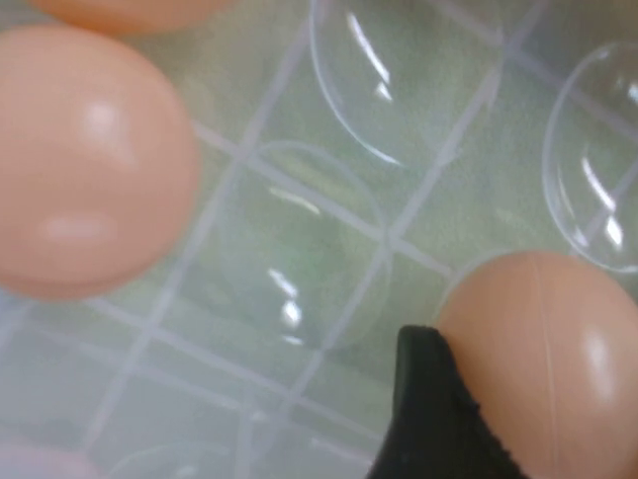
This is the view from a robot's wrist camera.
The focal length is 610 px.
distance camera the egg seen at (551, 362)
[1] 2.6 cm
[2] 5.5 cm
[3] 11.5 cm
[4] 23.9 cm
[3]
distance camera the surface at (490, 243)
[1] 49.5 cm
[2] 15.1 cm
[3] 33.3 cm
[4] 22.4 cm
[2]
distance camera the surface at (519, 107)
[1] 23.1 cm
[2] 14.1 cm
[2]
